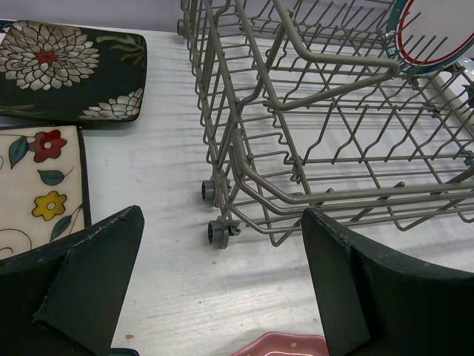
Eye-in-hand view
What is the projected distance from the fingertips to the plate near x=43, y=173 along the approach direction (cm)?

Approximately 12.7 cm

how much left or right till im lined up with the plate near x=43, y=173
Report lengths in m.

0.207 m left

